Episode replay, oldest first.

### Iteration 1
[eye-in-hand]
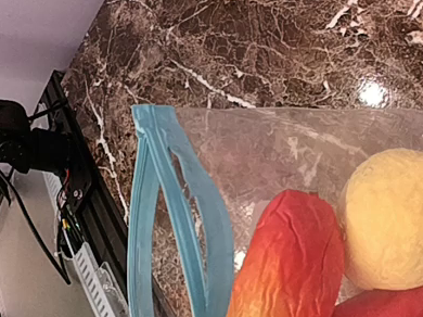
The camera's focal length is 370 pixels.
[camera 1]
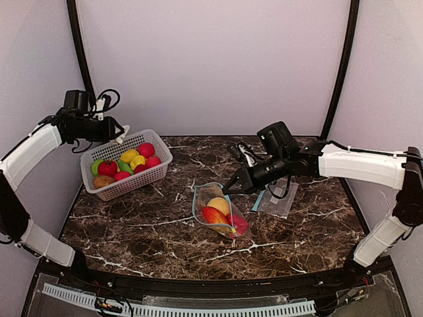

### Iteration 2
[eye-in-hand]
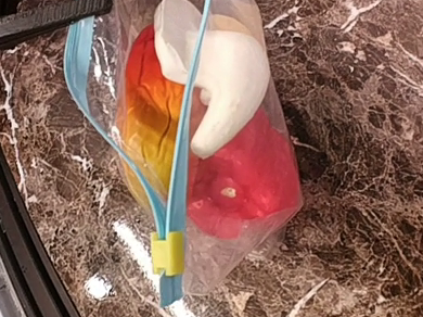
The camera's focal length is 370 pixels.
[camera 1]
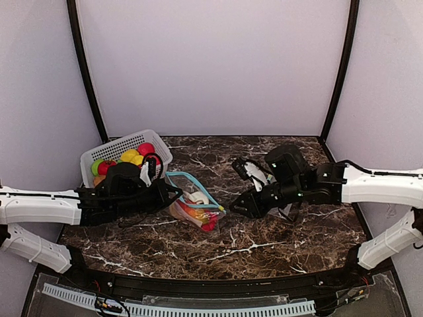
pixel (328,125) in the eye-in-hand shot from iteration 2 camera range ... 281 millimeters
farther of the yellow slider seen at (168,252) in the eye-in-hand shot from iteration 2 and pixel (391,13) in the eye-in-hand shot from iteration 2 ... pixel (391,13) in the eye-in-hand shot from iteration 2
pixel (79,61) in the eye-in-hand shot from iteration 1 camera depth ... 594 millimeters
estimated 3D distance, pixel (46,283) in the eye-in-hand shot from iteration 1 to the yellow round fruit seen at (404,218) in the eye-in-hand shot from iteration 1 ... 558 millimeters
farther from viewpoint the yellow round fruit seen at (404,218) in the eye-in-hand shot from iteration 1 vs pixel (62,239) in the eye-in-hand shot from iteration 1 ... pixel (62,239) in the eye-in-hand shot from iteration 1
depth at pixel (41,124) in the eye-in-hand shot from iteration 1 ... 645 millimeters
